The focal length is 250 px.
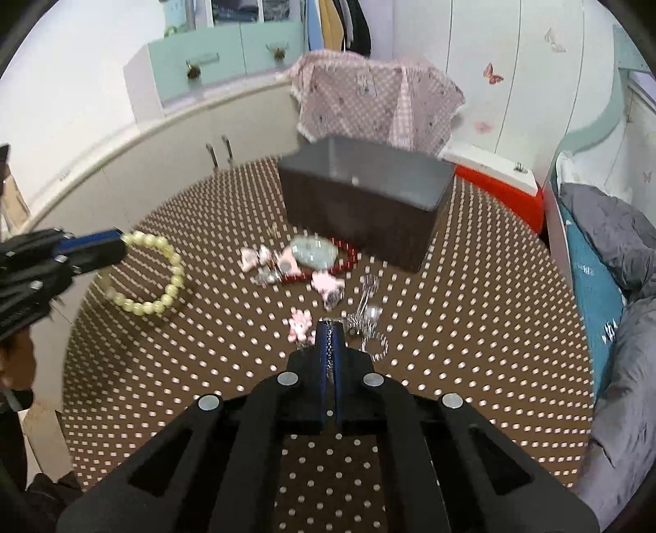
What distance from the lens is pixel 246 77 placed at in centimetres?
75.7

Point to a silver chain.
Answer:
(329, 357)

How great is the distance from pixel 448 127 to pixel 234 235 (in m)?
1.300

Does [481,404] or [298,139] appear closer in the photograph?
[481,404]

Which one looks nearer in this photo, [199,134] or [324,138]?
[324,138]

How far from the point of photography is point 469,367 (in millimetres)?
148

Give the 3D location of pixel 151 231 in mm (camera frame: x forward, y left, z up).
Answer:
(272, 229, 46)

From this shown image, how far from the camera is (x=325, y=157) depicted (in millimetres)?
216

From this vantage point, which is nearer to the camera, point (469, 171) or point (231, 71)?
point (231, 71)

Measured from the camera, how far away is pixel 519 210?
40.04 inches

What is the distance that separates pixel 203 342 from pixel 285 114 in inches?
39.71

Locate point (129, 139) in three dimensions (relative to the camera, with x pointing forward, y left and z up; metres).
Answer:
(0.495, 0.572, 0.371)

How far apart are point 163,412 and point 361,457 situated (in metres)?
0.139

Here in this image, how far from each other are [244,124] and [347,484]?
97.9 centimetres

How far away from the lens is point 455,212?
262 mm

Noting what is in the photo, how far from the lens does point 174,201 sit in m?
0.315

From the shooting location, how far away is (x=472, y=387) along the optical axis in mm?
139

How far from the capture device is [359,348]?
167 millimetres
